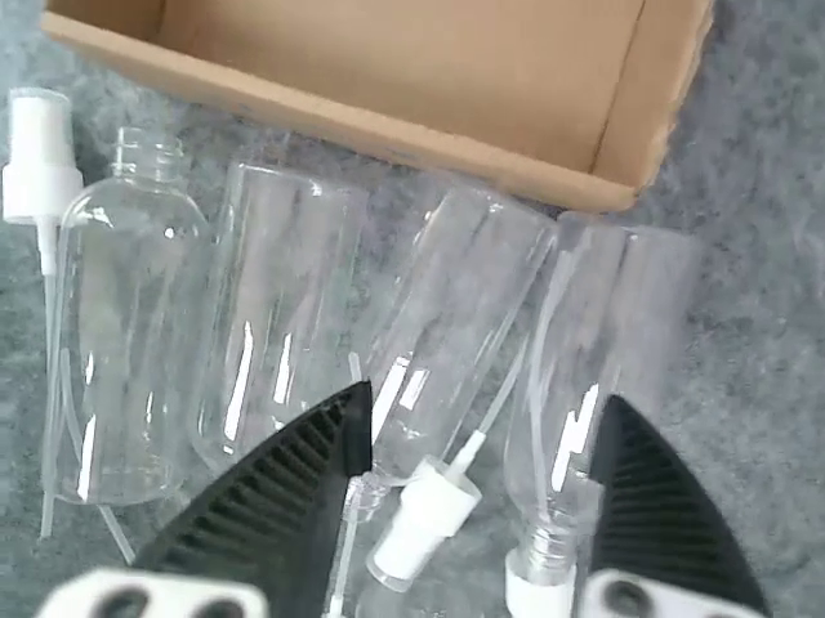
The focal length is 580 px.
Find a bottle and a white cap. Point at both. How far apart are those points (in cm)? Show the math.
Bottle: at (135, 238), depth ≈ 20.2 cm
White cap: at (436, 502), depth ≈ 18.8 cm
Difference across the image ≈ 13.5 cm
Depth difference = 20.2 - 18.8 = 1.4 cm
Total distance = √(difference across the image² + depth difference²) = √(13.5² + 1.4²) = 13.6 cm
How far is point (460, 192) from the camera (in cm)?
19.7
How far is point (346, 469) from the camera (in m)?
0.119
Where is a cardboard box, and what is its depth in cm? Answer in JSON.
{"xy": [543, 97], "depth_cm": 19.2}
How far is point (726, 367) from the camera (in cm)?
19.9
